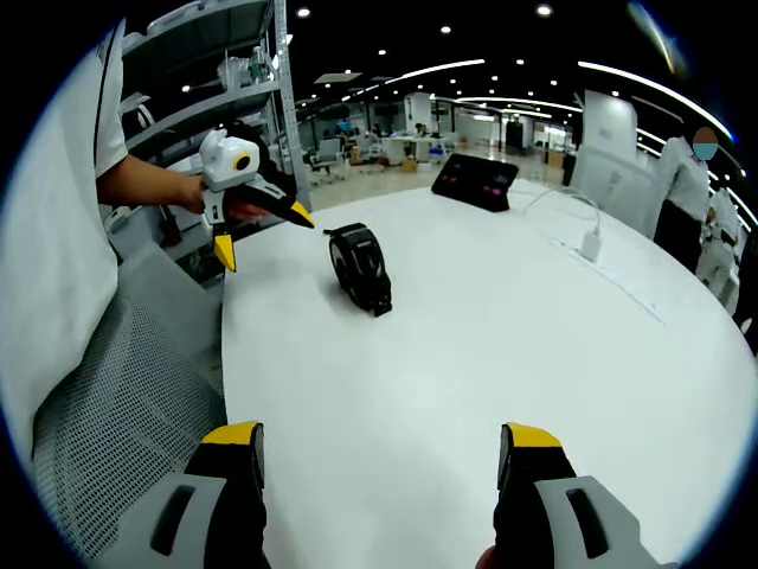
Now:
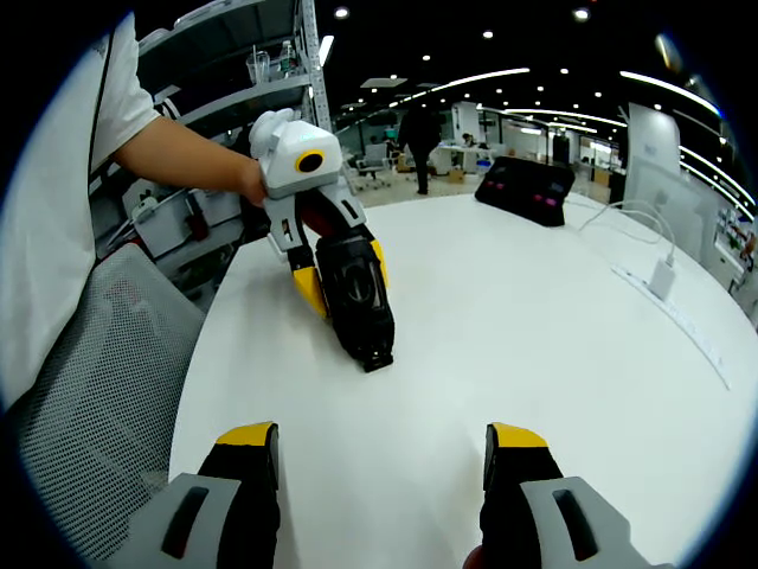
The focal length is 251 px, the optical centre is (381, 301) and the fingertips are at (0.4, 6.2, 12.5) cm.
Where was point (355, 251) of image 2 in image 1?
[364, 237]
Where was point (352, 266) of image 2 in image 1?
[364, 245]
